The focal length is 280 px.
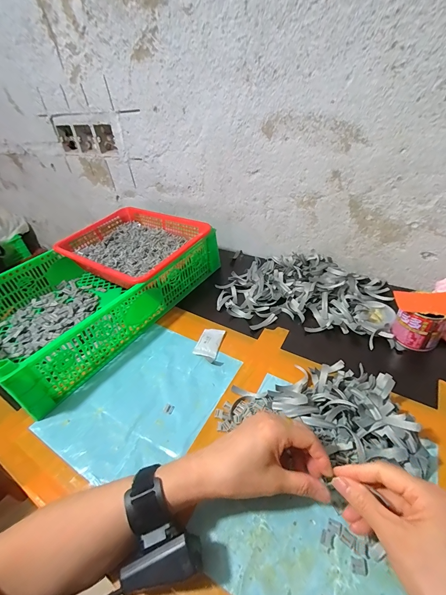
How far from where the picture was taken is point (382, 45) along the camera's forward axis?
0.394 metres

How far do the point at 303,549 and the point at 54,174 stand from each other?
117.6cm

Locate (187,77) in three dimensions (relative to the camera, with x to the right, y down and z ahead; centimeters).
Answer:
(-7.0, -43.2, 55.6)

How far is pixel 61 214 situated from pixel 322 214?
1009 mm

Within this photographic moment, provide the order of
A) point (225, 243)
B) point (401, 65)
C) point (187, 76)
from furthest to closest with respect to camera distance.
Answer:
point (225, 243)
point (187, 76)
point (401, 65)

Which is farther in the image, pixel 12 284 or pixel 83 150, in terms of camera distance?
pixel 83 150

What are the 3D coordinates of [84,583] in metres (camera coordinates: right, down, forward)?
(-0.125, 0.259, 0.256)

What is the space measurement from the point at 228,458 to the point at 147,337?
0.989ft

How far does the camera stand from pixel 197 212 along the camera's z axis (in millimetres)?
743

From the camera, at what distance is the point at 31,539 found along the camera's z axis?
258 millimetres

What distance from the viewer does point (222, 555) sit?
28.0 centimetres

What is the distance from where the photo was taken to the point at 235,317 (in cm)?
54.5

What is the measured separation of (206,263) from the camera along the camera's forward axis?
2.145 ft

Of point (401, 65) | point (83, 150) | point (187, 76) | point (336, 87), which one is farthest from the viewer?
point (83, 150)

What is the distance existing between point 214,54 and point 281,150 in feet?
0.668

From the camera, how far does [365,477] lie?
0.261 m

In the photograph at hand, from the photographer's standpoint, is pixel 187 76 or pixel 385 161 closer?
pixel 385 161

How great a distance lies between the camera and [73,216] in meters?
1.097

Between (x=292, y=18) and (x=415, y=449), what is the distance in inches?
24.07

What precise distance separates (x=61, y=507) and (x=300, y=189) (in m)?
0.601

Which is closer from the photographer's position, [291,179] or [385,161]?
[385,161]

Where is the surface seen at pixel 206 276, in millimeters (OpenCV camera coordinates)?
(-40, -50, 666)

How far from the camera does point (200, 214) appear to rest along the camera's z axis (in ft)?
2.434
